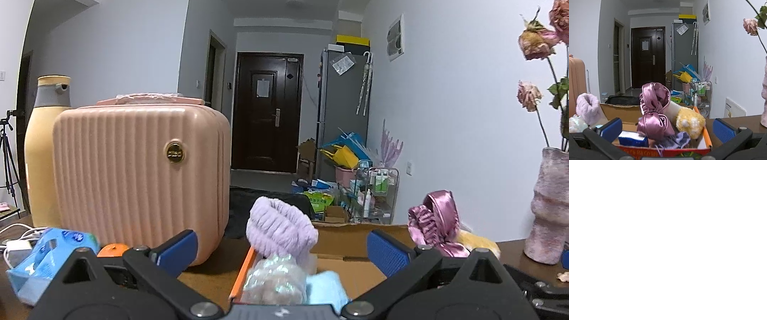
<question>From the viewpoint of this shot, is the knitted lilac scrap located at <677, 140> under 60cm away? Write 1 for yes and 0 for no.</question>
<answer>1</answer>
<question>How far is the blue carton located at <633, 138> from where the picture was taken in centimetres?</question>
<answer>22.6cm.</answer>
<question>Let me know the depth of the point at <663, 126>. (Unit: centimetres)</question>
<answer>22.9cm.</answer>
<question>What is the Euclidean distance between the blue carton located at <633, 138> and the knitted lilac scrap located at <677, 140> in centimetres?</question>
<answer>7.9cm.</answer>
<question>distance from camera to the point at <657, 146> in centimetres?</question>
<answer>21.6cm.</answer>
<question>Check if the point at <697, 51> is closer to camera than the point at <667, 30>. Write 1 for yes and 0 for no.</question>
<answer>1</answer>
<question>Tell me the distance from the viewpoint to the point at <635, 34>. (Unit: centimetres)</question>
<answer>450.3cm.</answer>
